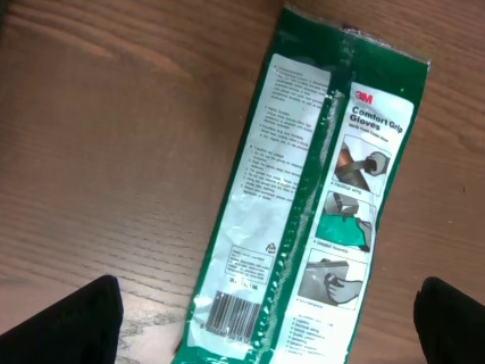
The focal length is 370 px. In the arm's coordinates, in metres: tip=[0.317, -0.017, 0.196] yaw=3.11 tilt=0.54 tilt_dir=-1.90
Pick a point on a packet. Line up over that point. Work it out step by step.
Packet: at (275, 309)
Where the gripper would land: (222, 223)
Gap right in the image ≈ 0.041 m
Gap up in the image ≈ -0.066 m
Image right, in the arm's axes = (cos(yaw), sin(yaw)) = (cos(3.11), sin(3.11)) = (-1.000, 0.032)
Image up, in the arm's axes = (-sin(yaw), cos(yaw)) = (-0.032, -1.000)
Move = gap right × image right + gap up × image up = 0.041 × (-1.000, 0.032) + (-0.066) × (-0.032, -1.000) = (-0.039, 0.067) m
Goal = tip + move = (0.317, -0.017) + (-0.039, 0.067) = (0.278, 0.050) m
Distance to move = √((-0.039)² + 0.067²) = 0.078 m
Lined up to begin with (within 0.02 m)? 0.078 ≥ 0.02, so no
